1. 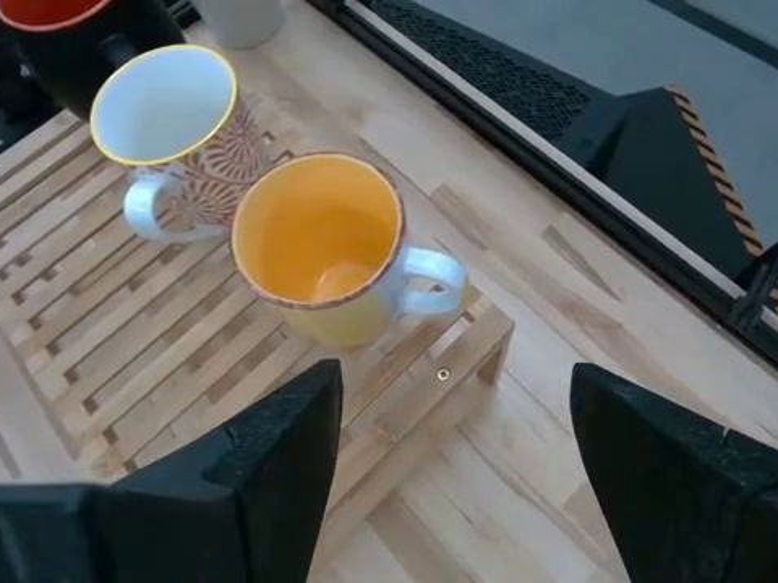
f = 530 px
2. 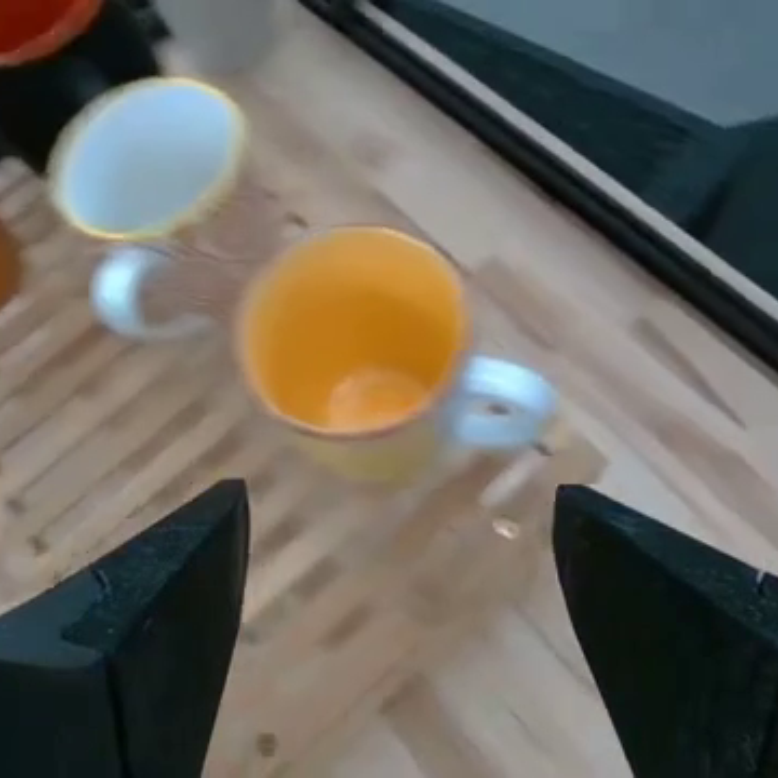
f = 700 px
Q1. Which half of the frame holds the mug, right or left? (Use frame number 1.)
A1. left

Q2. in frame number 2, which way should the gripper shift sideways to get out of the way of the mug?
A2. right

